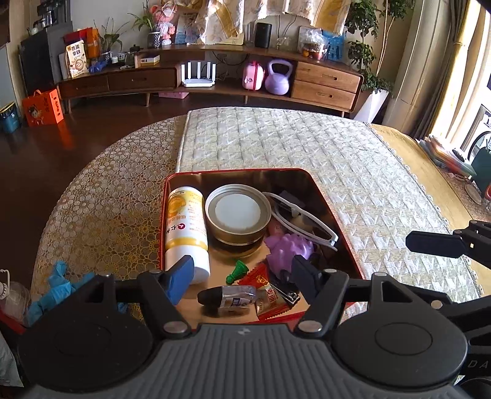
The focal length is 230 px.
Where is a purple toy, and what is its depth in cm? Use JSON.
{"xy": [288, 245], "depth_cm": 22.1}
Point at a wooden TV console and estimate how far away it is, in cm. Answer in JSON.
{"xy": [321, 83], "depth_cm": 143.1}
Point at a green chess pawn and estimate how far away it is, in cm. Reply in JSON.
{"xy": [241, 269], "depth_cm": 23.7}
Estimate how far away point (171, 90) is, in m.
1.50
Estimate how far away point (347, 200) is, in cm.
35.6
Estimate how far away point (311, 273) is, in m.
0.11
